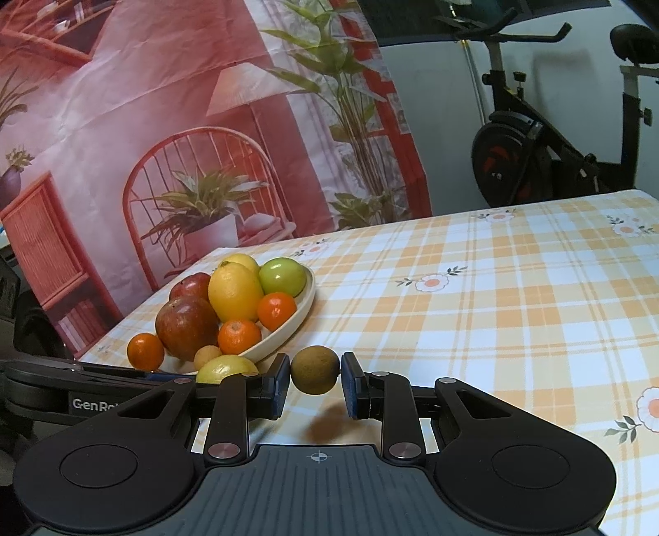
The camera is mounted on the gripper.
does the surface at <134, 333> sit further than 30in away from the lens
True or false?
false

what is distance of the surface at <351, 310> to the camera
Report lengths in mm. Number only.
276

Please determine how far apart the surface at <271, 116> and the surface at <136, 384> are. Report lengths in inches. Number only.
31.1

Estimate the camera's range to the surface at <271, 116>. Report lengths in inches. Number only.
28.5

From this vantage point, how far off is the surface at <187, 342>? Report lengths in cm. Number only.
25.5

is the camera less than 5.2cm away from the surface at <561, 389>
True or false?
false

